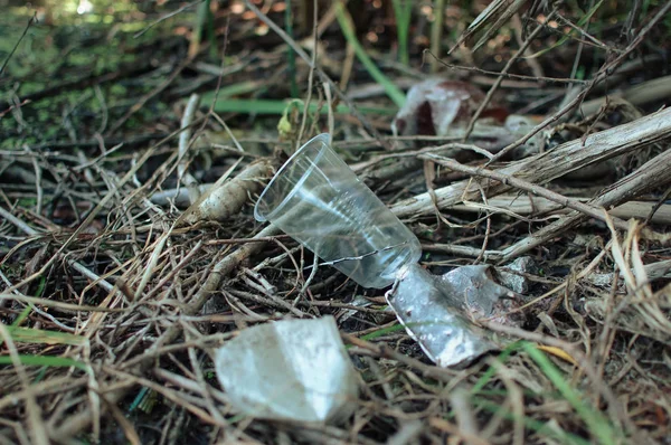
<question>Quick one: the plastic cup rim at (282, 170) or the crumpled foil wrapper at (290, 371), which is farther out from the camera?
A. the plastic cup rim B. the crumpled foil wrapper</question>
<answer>A. the plastic cup rim</answer>
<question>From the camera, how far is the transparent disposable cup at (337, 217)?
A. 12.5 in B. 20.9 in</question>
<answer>B. 20.9 in</answer>
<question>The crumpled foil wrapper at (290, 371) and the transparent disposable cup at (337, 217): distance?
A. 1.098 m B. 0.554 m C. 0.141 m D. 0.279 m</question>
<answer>C. 0.141 m</answer>
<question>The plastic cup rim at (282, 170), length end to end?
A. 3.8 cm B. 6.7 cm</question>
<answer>B. 6.7 cm</answer>
